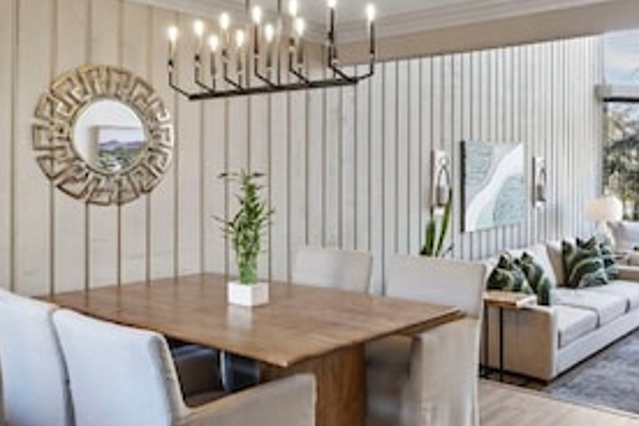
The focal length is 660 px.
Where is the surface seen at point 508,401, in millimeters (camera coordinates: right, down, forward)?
(1134, 1117, 3807)

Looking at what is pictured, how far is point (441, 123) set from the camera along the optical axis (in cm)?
554

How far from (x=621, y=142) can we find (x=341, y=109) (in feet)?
17.4

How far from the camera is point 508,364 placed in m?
4.54

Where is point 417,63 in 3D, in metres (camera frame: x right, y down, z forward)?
(0.82, -1.22, 5.26)

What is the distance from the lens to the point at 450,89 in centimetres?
563

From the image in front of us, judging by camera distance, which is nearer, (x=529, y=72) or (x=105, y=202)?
(x=105, y=202)

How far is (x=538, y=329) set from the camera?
4308mm

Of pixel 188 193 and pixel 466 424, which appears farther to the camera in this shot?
pixel 188 193

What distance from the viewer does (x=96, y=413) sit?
2.24m

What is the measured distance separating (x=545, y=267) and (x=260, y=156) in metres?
2.76

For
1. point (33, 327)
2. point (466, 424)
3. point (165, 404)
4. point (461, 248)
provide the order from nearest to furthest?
point (165, 404) → point (33, 327) → point (466, 424) → point (461, 248)

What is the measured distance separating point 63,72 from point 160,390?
211 cm

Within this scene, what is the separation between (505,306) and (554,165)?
11.0 ft

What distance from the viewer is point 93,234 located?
3.67m

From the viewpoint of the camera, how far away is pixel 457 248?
5.70 meters

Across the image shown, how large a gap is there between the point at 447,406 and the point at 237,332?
1.03m

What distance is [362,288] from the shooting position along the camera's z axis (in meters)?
3.62

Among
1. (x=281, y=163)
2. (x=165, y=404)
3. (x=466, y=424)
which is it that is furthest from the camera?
(x=281, y=163)

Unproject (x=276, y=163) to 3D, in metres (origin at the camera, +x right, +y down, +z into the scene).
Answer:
(-0.24, -0.33, 4.39)

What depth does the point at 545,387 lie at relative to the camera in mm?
4272

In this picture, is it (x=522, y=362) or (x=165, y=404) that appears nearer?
(x=165, y=404)

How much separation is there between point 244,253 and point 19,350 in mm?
929
